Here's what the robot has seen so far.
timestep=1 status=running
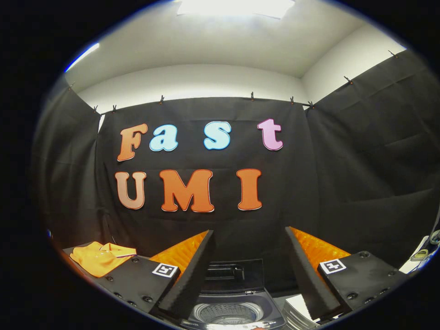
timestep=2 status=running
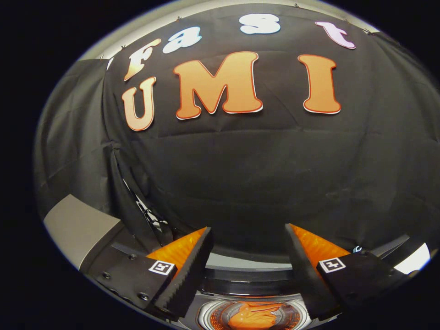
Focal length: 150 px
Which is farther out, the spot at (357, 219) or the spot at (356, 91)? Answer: The spot at (357, 219)
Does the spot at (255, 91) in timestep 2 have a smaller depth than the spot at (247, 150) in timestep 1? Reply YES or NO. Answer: YES
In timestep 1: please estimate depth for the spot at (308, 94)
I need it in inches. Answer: 75.9 inches
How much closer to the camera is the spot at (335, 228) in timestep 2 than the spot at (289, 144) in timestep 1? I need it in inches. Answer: 19.0 inches
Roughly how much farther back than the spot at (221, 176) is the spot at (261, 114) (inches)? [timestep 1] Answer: 6.3 inches
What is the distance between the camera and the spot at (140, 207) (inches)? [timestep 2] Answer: 41.6 inches
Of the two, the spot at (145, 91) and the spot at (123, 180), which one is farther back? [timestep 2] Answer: The spot at (123, 180)
